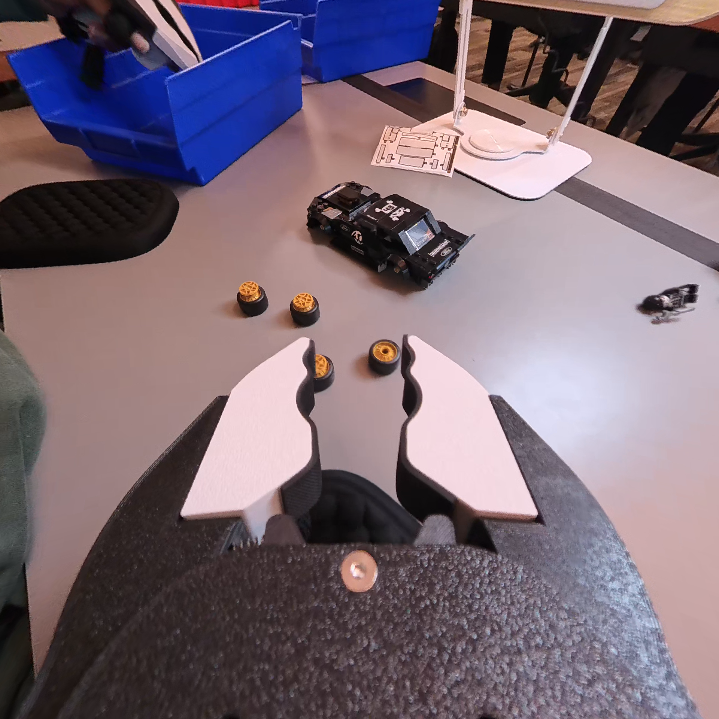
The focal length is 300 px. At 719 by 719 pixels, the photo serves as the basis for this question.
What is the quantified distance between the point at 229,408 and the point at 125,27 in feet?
1.586

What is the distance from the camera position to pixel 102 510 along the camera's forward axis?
178 millimetres

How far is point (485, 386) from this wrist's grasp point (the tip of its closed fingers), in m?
0.125

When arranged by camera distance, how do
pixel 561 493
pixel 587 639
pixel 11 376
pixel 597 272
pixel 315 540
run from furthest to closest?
pixel 597 272, pixel 11 376, pixel 315 540, pixel 561 493, pixel 587 639

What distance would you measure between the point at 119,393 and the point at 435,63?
2.614 m

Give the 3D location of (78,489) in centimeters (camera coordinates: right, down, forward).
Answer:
(-17.1, 7.9, 18.4)

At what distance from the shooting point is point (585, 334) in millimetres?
248

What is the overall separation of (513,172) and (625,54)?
1.844 meters

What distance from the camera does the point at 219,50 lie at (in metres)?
0.483

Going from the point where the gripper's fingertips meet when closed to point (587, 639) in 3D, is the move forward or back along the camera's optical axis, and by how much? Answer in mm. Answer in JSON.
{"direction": "back", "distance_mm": 102}

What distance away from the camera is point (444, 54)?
1.946 metres

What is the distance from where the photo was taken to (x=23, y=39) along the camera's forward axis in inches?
19.55

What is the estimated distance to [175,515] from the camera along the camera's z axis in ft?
0.201

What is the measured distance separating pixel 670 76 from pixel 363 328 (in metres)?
2.245

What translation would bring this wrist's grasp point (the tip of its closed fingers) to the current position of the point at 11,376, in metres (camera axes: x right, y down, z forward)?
(-0.229, 0.019, 0.054)

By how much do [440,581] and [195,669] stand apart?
3.6cm

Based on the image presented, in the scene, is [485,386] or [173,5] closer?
[485,386]

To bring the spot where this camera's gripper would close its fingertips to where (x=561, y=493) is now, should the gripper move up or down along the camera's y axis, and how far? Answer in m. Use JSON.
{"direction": "down", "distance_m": 0.037}

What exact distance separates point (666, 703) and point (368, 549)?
1.68 inches

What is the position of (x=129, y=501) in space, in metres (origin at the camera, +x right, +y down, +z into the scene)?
(-0.049, 0.030, 0.064)

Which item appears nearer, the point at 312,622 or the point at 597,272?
the point at 312,622

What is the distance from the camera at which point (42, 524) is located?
0.174 meters

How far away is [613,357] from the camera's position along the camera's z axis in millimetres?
235

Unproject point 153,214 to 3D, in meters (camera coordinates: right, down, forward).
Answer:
(-0.213, -0.150, 0.311)

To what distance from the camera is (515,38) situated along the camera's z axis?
118.51 inches

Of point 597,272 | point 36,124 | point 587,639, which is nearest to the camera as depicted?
point 587,639

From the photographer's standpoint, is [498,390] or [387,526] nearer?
[387,526]
